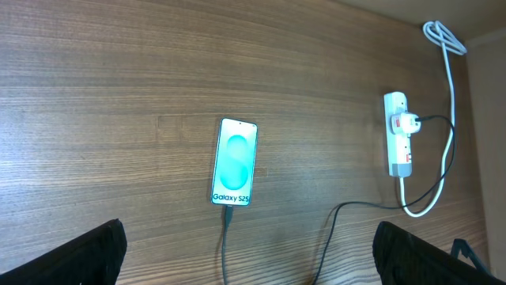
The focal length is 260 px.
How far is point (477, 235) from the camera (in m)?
0.764
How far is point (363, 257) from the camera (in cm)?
55.7
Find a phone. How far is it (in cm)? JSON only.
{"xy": [236, 149], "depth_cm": 44.3}
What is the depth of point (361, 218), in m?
0.565
